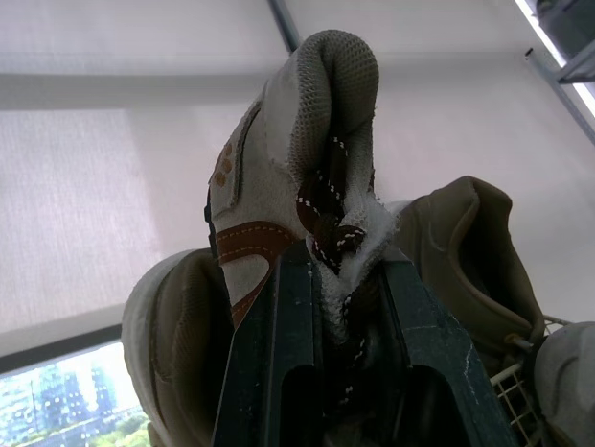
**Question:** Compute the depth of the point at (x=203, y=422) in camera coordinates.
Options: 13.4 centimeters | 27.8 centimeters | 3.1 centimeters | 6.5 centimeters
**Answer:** 13.4 centimeters

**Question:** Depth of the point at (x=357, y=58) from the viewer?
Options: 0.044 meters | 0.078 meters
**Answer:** 0.078 meters

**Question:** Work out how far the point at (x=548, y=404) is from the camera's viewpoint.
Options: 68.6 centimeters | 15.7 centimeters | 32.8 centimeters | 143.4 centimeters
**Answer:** 15.7 centimeters

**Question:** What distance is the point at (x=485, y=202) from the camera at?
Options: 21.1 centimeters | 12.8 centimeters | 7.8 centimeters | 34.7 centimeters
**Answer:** 21.1 centimeters

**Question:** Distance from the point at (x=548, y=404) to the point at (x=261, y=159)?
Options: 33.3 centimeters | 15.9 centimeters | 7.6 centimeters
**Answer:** 15.9 centimeters

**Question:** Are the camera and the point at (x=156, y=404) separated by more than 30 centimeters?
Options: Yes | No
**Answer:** No

